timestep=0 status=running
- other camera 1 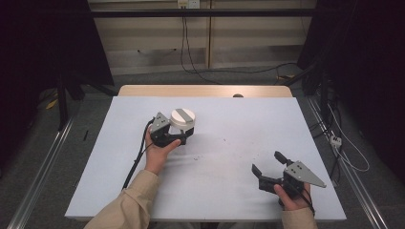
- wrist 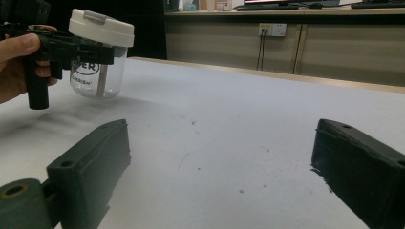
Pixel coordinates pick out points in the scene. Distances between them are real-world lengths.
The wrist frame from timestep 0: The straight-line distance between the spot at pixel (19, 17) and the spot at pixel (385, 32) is 157 cm.
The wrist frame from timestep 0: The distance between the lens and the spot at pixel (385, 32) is 115 cm.
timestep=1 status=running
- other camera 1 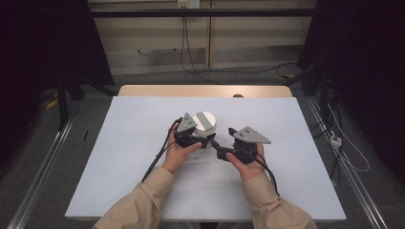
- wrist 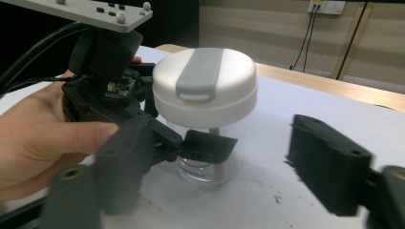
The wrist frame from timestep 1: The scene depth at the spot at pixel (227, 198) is 19 cm.
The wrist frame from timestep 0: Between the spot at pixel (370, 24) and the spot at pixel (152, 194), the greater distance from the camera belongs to the spot at pixel (370, 24).
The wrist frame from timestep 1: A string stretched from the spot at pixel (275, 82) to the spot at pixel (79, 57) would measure 31 cm.
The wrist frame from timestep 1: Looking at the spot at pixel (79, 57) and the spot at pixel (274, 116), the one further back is the spot at pixel (274, 116).
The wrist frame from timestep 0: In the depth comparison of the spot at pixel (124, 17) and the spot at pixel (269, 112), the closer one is the spot at pixel (269, 112).
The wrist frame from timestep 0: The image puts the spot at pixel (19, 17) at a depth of 25 cm.
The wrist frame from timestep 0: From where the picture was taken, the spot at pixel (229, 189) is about 18 cm away.
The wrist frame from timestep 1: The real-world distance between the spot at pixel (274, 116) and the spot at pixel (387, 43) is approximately 128 cm.
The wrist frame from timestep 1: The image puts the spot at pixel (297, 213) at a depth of 18 cm.
